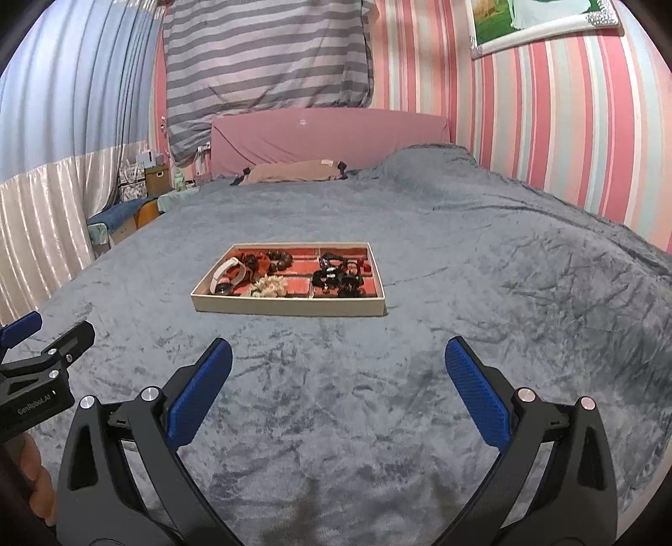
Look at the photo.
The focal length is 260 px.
Question: I need the depth offset of the spot at pixel x=359, y=271 relative to the tray @ x=290, y=305, please.
Answer: about 5.5 in

Question: I'd like the distance from the camera to the spot at pixel x=238, y=157.
Answer: about 73.5 in

Question: depth of the spot at pixel x=492, y=350
Answer: about 12.8 in

Question: closer to camera: the spot at pixel x=263, y=337 or the spot at pixel x=233, y=116?
Answer: the spot at pixel x=263, y=337

